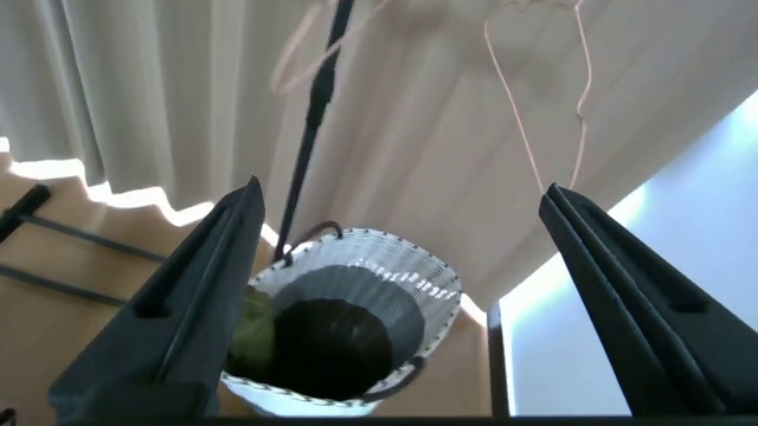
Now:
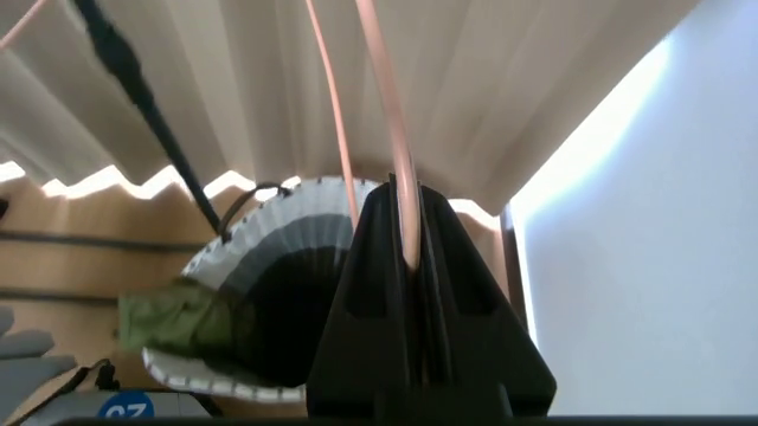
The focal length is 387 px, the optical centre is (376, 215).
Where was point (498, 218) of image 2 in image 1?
[485, 314]
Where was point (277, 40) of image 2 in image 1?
[366, 118]
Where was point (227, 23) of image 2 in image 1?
[338, 96]
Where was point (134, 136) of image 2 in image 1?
[203, 163]
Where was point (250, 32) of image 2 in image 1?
[350, 107]
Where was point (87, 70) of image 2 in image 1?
[207, 100]
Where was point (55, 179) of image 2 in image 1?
[104, 183]
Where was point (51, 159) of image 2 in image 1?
[115, 164]
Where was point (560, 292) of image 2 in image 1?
[543, 381]
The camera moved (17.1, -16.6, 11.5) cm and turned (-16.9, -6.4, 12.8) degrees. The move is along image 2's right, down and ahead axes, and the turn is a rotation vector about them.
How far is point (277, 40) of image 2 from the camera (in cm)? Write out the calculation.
In image 1: (366, 118)
Lens distortion: small
Corrected for the turn = (366, 118) rotated by (16.9, 6.4, -12.8) degrees = (373, -16)
Shift in x = 373 - 277 = 96 px
Pixels from centre = 373 - 376 = -3 px
Depth = (focal length * move right - pixels from centre * move ahead) / shift = (387 * 17.1 - (-3) * 11.5) / 96 = (6617.7 - (-34.5)) / 96 = 6652.2 / 96 = 69.3 cm
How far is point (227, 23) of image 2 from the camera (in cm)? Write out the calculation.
In image 1: (338, 96)
Lens distortion: small
Corrected for the turn = (338, 96) rotated by (16.9, 6.4, -12.8) degrees = (336, -34)
Shift in x = 336 - 227 = 109 px
Pixels from centre = 336 - 376 = -40 px
Depth = (focal length * move right - pixels from centre * move ahead) / shift = (387 * 17.1 - (-40) * 11.5) / 109 = (6617.7 - (-460)) / 109 = 7077.7 / 109 = 64.9 cm
